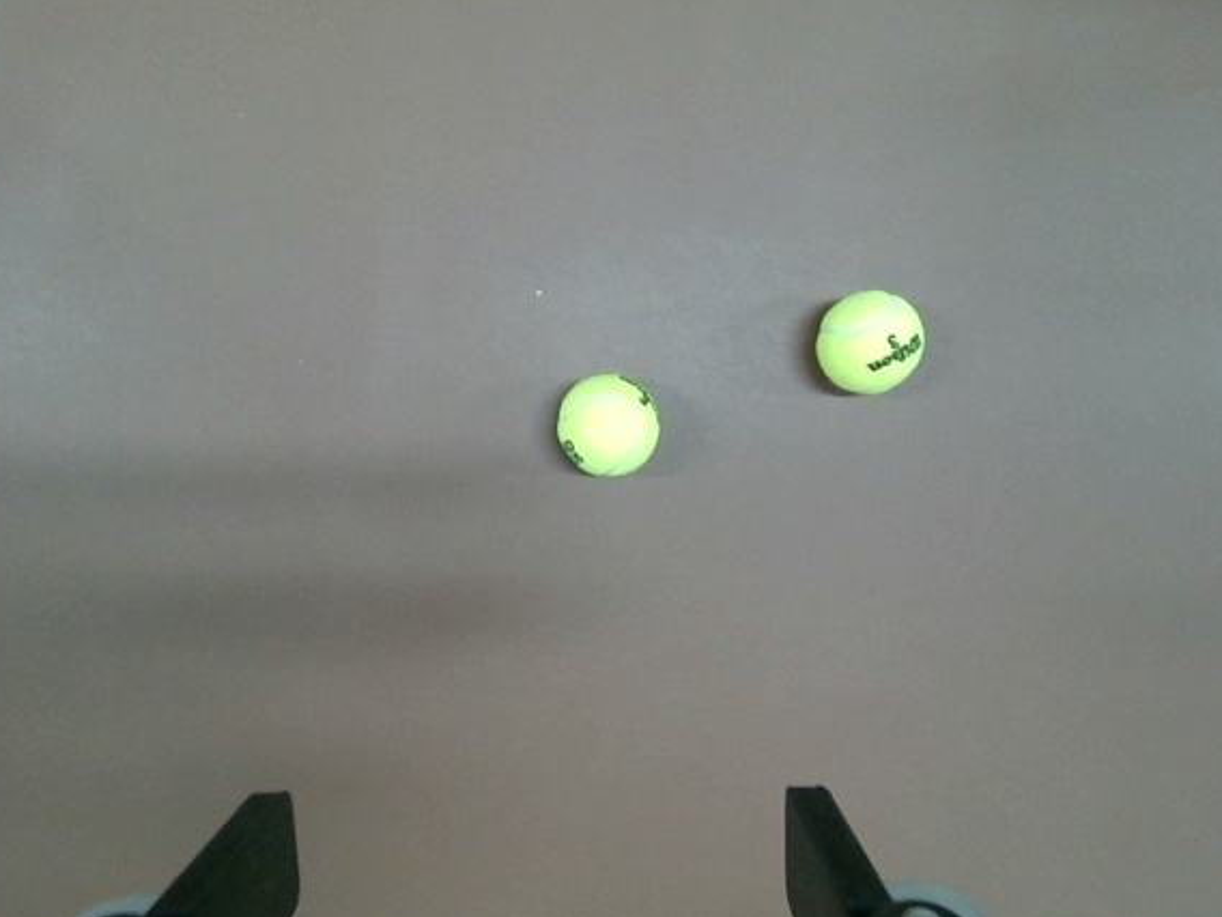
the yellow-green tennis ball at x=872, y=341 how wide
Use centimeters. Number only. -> 6.8
